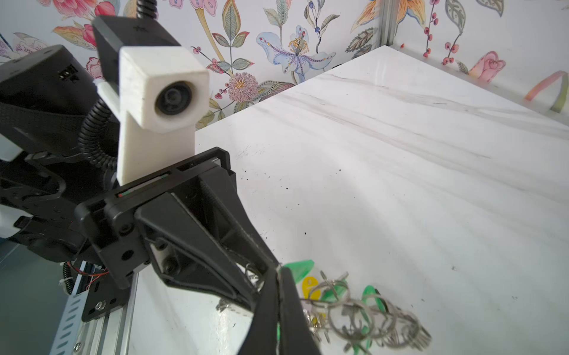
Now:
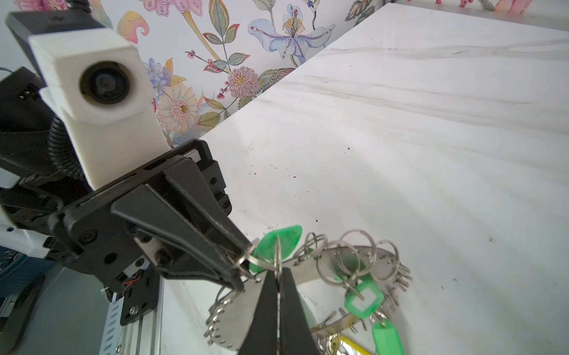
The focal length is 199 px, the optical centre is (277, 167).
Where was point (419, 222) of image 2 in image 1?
[396, 246]
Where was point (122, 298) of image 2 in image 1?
[85, 292]
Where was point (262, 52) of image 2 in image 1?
[266, 63]
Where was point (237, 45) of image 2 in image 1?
[244, 51]
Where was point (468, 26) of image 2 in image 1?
[448, 83]
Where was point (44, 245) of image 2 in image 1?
[15, 224]
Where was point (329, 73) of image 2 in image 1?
[327, 96]
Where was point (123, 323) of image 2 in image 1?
[84, 319]
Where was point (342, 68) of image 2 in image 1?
[339, 95]
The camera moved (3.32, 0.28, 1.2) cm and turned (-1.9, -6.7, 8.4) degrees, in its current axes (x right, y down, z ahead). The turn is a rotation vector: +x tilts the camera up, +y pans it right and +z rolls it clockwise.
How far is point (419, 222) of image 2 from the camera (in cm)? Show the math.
In image 1: (396, 246)
Lens distortion: small
Without the rotation = (396, 246) rotated by (1.9, 6.7, -8.4) degrees = (439, 224)
Shift in x = 439 - 419 = 20 px
Pixels from centre = 439 - 277 = 162 px
Depth = (focal length · move right - pixels from centre · move ahead) / shift = (199 · 3.32 - 162 · 1.2) / 20 = (660.68 - 194.4) / 20 = 466.28 / 20 = 23.3 cm
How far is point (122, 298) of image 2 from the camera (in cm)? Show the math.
In image 1: (85, 292)
Lens distortion: small, but non-square pixels can throw off triangulation
Depth by eye ≈ 36.2 cm
